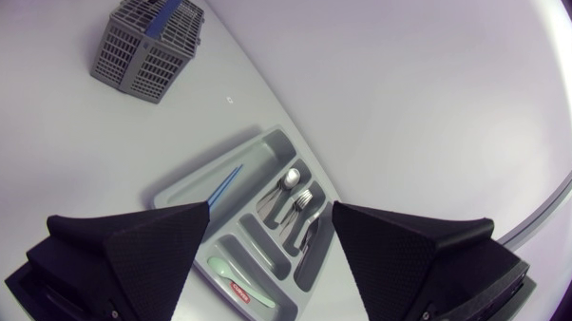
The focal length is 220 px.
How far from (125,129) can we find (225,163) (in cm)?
17.8

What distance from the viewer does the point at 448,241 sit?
0.039 m

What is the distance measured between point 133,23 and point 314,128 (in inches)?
24.65

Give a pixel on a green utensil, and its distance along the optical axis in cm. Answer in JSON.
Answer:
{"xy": [227, 272], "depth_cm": 27.2}

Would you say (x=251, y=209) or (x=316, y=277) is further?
(x=316, y=277)

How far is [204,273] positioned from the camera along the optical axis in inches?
8.91

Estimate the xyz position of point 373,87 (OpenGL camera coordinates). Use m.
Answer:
(0.280, 0.225, -0.614)

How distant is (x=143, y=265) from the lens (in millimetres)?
48

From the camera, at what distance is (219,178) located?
0.359 metres

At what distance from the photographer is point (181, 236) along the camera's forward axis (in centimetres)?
7.4

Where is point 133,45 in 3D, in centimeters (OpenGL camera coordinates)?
(-20.5, 15.6, -20.7)

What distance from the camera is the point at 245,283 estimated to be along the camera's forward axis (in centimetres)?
28.8

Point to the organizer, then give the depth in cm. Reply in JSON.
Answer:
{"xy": [198, 175], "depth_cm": 27.9}

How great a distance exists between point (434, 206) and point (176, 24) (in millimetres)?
903

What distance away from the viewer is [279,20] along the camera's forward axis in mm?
646

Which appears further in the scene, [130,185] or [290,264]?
[290,264]

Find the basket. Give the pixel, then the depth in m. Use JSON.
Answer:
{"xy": [149, 48], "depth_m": 0.220}

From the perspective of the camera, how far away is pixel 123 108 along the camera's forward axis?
10.11 inches

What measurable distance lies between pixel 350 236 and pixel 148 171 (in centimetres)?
27.8

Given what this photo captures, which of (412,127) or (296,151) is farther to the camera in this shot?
(412,127)
